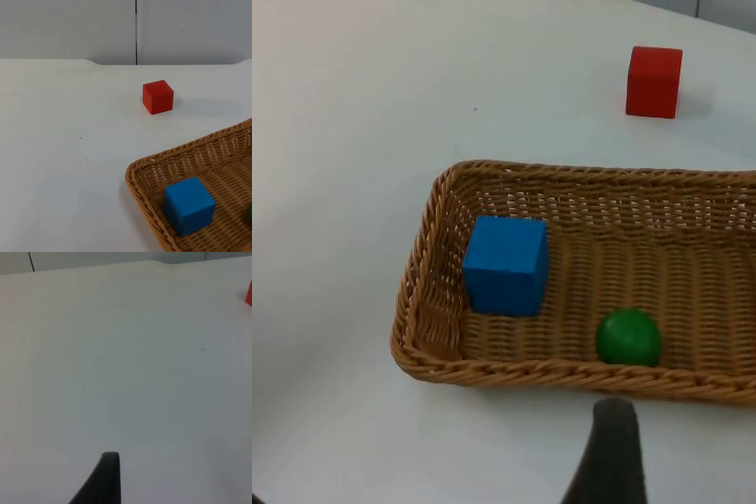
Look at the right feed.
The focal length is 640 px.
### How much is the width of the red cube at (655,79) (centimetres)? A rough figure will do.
5

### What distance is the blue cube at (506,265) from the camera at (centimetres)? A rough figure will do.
43

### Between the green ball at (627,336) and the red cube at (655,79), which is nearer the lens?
green ball

